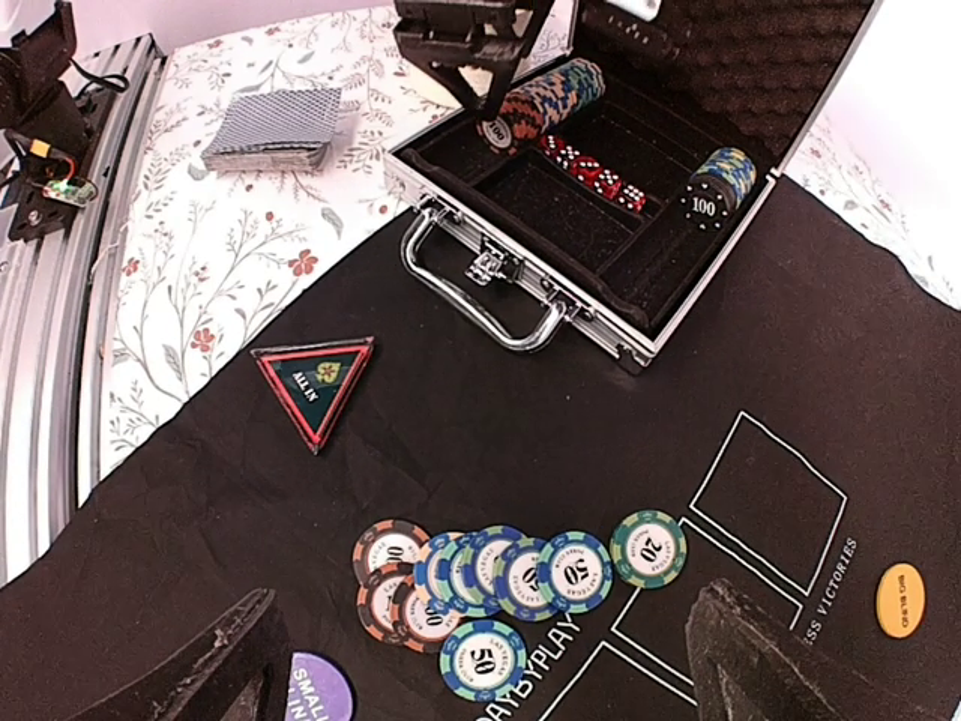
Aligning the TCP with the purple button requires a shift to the left.
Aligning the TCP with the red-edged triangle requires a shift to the left.
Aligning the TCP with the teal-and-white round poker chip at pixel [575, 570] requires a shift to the right.
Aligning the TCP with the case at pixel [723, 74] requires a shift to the right.
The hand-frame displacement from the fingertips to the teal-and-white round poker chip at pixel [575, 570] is 1.7 inches right, 4.0 inches down and 4.0 inches forward.
